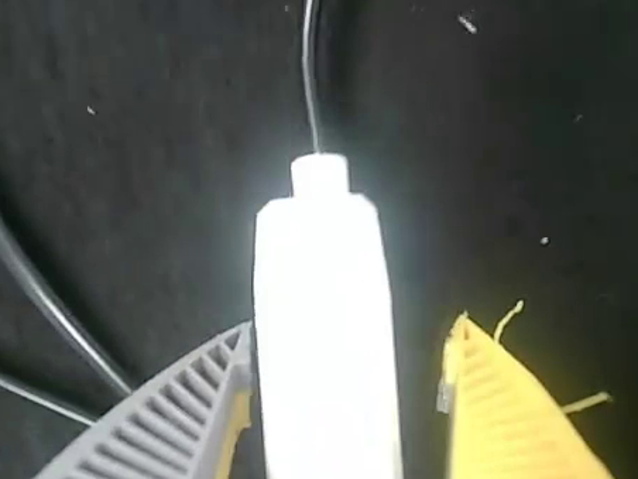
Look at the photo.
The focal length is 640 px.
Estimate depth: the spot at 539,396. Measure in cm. 10.0 centimetres.
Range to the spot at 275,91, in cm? 11.6 centimetres.
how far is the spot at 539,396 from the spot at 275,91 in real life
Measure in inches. 2.7 inches.
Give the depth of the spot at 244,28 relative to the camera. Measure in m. 0.115 metres.
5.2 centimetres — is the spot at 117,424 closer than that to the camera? Nope.
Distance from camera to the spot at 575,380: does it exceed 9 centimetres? Yep.
